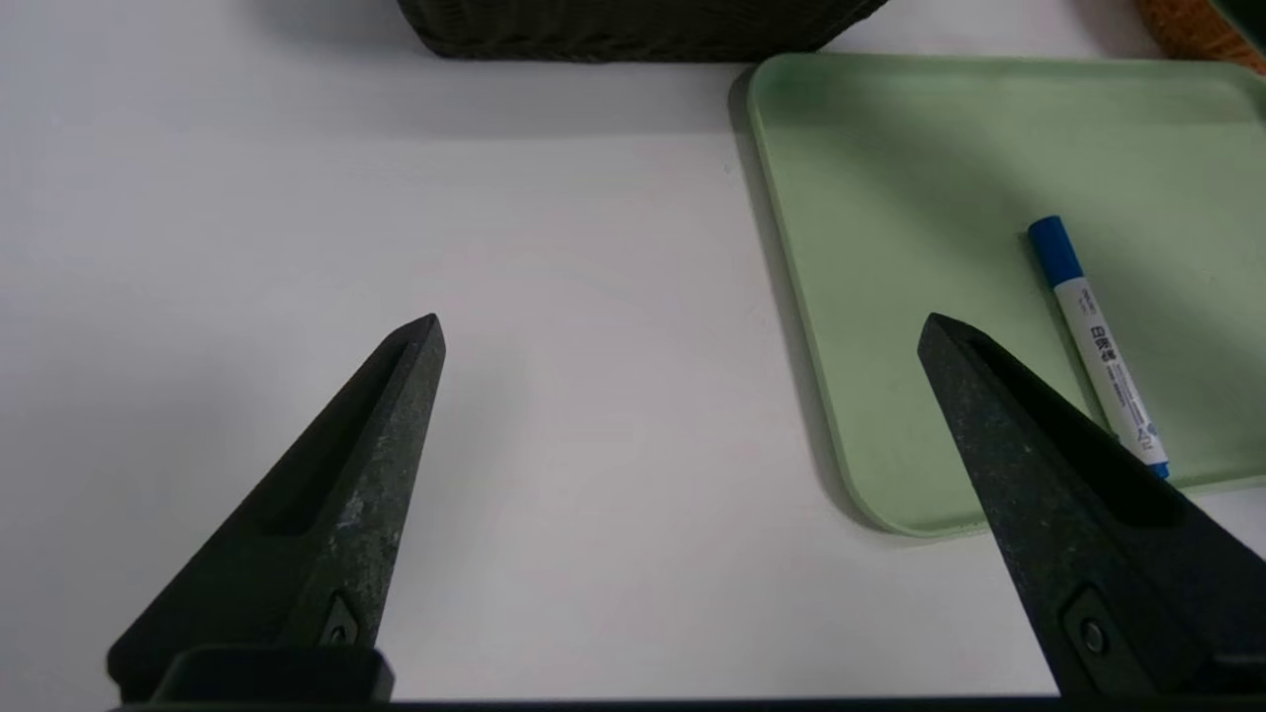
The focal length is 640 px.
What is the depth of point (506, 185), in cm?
31.8
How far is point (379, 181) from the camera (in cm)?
30.8
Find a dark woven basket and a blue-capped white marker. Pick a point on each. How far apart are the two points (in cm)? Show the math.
Dark woven basket: pixel (578, 31), depth ≈ 32.0 cm
Blue-capped white marker: pixel (1131, 423), depth ≈ 30.8 cm
Offset across the image ≈ 33.5 cm
Depth offset = 32.0 - 30.8 = 1.2 cm
Distance = √(offset across the image² + depth offset²) = √(33.5² + 1.2²) = 33.5 cm
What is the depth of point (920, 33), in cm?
40.5
